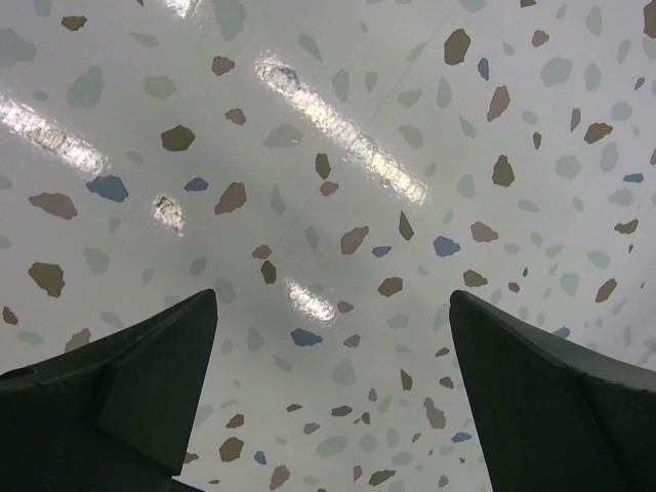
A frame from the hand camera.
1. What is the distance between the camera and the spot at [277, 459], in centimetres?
26.5cm
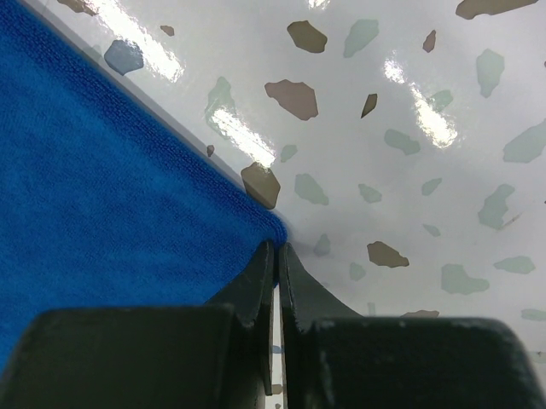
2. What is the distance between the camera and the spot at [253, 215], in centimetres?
14.3cm
